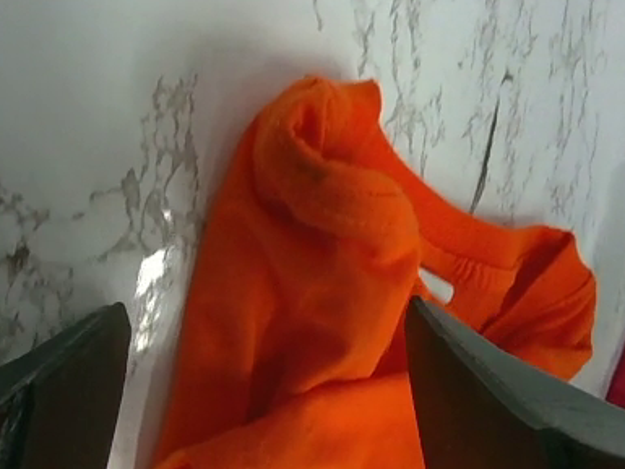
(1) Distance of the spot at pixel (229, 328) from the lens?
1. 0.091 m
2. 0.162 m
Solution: 2. 0.162 m
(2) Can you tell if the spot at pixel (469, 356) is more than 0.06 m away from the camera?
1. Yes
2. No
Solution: 1. Yes
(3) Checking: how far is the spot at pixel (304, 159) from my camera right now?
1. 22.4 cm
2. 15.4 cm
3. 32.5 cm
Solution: 2. 15.4 cm
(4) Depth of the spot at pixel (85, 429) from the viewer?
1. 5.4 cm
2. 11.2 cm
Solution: 2. 11.2 cm
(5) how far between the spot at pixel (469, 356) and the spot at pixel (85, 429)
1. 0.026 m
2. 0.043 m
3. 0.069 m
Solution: 3. 0.069 m
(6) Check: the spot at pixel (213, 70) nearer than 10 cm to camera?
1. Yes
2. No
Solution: 2. No
